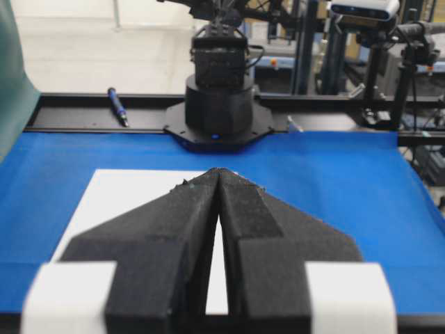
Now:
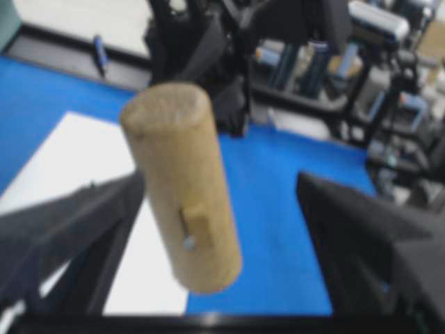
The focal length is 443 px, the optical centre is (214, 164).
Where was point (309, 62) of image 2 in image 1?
[325, 56]
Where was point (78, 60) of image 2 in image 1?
[98, 116]
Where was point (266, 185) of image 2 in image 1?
[300, 190]
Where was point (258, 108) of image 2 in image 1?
[278, 116]
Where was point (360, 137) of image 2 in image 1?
[387, 119]
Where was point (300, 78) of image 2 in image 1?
[320, 73]
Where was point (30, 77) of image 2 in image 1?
[57, 144]
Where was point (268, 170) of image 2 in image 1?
[299, 176]
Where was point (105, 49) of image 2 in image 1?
[120, 98]
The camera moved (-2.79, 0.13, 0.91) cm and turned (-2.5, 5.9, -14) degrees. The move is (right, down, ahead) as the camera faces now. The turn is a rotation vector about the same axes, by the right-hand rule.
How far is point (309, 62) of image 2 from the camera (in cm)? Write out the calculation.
In image 1: (325, 56)
Lens distortion: small
With the camera's turn undone = (325, 56) rotated by (2.5, -5.9, 14) degrees = (304, 63)
Parallax in x = 304 - 309 = -5 px, too small to triangulate
Estimated depth: about 208.4 cm
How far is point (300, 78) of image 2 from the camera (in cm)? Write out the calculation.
In image 1: (320, 73)
Lens distortion: small
With the camera's turn undone = (320, 73) rotated by (2.5, -5.9, 14) degrees = (295, 78)
Parallax in x = 295 - 300 = -5 px, too small to triangulate
Estimated depth: about 216.3 cm
